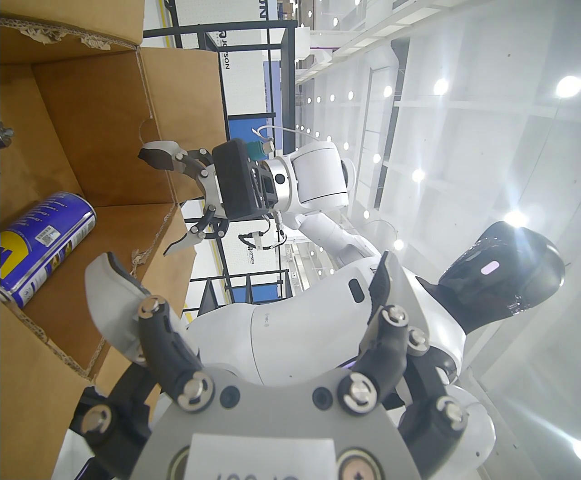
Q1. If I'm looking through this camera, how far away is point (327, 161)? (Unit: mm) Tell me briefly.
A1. Point (327, 161) sits about 310 mm away.

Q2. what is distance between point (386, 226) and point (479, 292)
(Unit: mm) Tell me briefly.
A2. About 5410 mm, straight-line.

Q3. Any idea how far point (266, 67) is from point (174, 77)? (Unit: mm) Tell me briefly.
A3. It's about 2886 mm.

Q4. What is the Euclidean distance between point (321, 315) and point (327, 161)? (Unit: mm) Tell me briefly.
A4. They're about 332 mm apart.

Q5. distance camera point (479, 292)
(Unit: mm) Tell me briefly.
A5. About 446 mm from the camera.

